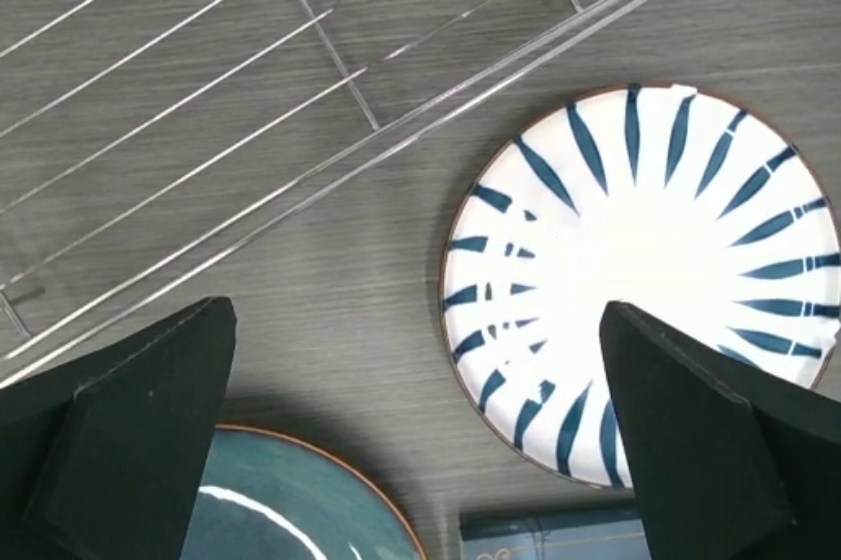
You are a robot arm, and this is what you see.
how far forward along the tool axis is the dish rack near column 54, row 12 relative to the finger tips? 19.9 centimetres
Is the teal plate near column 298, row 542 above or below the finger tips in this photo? below
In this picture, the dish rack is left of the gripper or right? left
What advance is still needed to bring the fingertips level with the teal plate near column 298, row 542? 0.8 centimetres
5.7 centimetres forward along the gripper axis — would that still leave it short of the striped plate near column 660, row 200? yes
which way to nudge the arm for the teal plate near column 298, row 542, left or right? left
